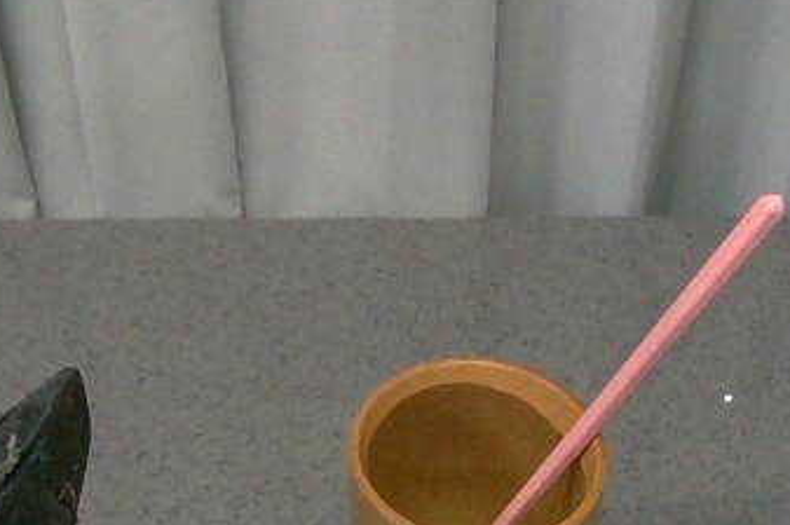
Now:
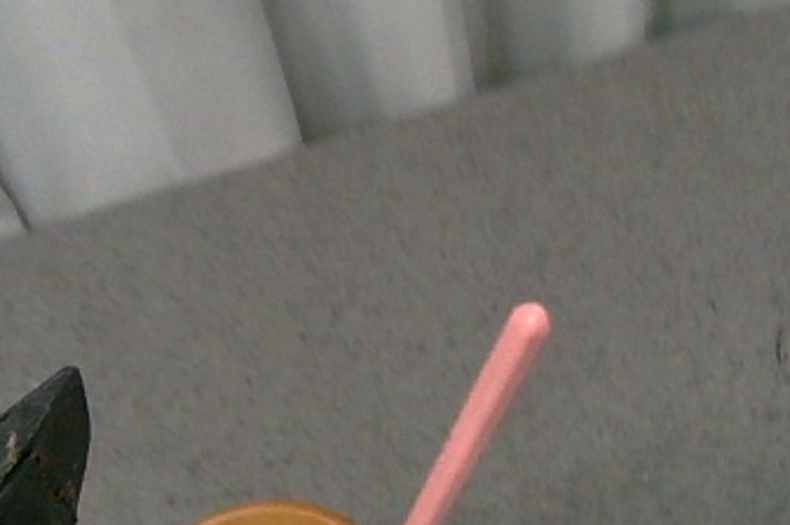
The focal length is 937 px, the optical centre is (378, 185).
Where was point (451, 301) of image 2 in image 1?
[599, 354]
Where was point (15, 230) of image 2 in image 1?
[235, 216]
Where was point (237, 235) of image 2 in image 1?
[424, 264]
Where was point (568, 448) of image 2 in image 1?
[684, 482]
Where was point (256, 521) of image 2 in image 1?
[486, 370]
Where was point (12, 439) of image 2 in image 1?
on the gripper
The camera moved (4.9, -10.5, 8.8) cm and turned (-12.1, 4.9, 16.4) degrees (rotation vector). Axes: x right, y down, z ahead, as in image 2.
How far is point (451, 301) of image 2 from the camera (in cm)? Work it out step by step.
Same point in image 1: (599, 354)
Lens distortion: small
Corrected for the turn = (599, 354) rotated by (12.1, -4.9, -16.4) degrees = (525, 100)
Disparity in y = 100 - 301 = -201 px
Pixels from centre = 100 - 185 = -85 px
Depth = (focal length · move down - pixels from centre · move ahead) / disparity = (937 · (-10.5) - (-85) · 8.8) / (-201) = (-9838.5 - (-748)) / (-201) = -9090.5 / (-201) = 45.2 cm
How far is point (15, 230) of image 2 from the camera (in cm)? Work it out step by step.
Same point in image 1: (235, 216)
Lens distortion: small
Corrected for the turn = (235, 216) rotated by (12.1, -4.9, -16.4) degrees = (137, 70)
Disparity in y = 70 - 230 = -160 px
Pixels from centre = 70 - 185 = -115 px
Depth = (focal length · move down - pixels from centre · move ahead) / disparity = (937 · (-10.5) - (-115) · 8.8) / (-160) = (-9838.5 - (-1012)) / (-160) = -8826.5 / (-160) = 55.2 cm
